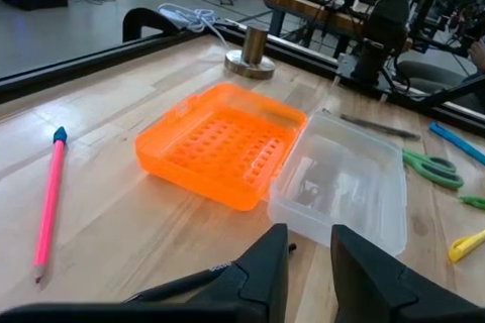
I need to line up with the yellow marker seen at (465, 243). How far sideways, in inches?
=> 7.5 in to the right
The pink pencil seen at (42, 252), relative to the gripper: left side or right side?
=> left
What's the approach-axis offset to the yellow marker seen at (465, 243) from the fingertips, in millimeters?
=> 222 mm
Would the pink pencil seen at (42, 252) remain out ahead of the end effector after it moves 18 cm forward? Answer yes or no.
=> no
